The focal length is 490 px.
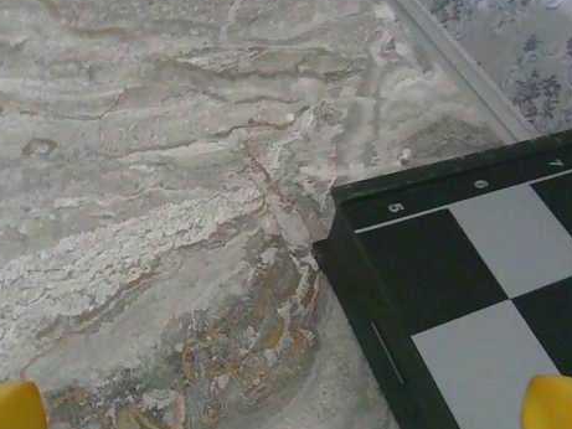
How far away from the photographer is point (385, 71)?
29.2 centimetres

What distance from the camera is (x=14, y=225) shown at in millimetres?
201

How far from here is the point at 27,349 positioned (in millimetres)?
173

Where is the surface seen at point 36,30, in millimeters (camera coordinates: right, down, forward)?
(-142, -105, 273)

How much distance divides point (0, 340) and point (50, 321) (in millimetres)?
18

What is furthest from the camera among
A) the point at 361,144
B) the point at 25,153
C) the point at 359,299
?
the point at 361,144

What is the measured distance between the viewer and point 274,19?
0.308 meters

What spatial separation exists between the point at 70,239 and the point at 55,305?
30 millimetres

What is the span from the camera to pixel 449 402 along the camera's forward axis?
14.2 centimetres

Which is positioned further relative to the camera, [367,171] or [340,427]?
[367,171]

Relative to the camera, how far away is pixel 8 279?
0.614 feet

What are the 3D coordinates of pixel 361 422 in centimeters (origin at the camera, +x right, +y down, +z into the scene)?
(2.7, 7.5, 17.4)

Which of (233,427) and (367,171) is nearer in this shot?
(233,427)

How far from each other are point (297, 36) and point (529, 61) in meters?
0.165

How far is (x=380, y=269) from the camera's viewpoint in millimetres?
164

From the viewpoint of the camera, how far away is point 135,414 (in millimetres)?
166

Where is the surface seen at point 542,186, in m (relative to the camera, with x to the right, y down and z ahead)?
(0.104, -0.011, 0.196)

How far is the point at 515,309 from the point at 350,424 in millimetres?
70

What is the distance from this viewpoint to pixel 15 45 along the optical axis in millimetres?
263

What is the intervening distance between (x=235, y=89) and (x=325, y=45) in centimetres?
7.2

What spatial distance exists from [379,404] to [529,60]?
0.272 m

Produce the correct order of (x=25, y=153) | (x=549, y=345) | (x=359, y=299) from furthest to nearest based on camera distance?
(x=25, y=153)
(x=359, y=299)
(x=549, y=345)

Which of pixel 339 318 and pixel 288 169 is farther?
pixel 288 169
